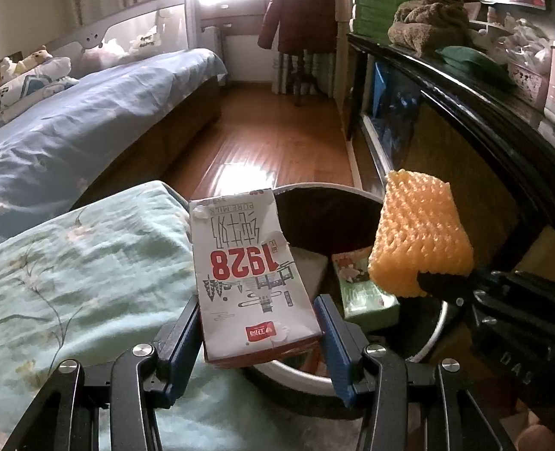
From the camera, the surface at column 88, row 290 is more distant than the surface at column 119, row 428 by 166 millimetres.
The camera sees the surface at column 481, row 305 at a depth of 98 millimetres.
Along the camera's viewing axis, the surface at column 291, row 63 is 1977 millimetres out.
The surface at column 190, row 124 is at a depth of 1291 millimetres.
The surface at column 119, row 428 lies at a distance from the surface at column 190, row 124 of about 1446 millimetres.
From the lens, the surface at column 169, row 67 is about 1018 millimetres away.
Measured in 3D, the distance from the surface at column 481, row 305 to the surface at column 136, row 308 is 247 millimetres.
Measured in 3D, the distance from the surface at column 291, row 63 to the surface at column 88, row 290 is 2315 millimetres.
